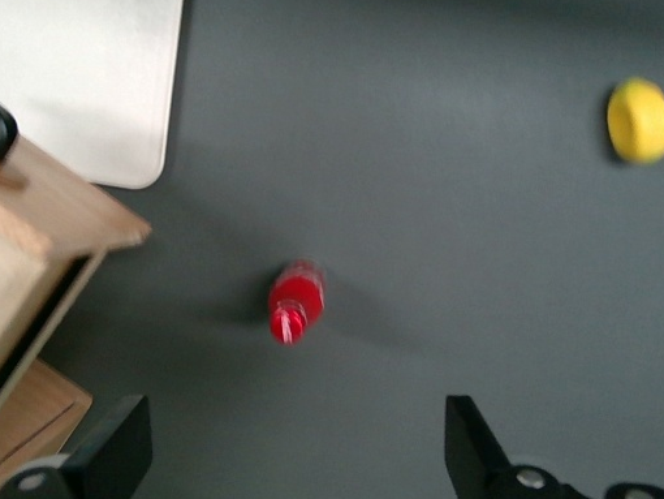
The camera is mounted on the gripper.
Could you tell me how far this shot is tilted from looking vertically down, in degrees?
9
